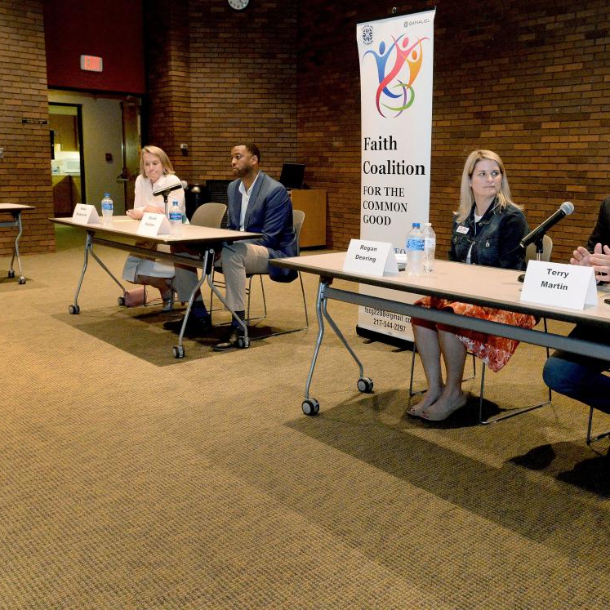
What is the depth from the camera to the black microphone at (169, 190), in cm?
470.7
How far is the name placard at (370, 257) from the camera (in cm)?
278.5
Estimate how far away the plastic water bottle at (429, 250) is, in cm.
285.0
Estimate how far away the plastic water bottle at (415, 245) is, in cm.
277.3
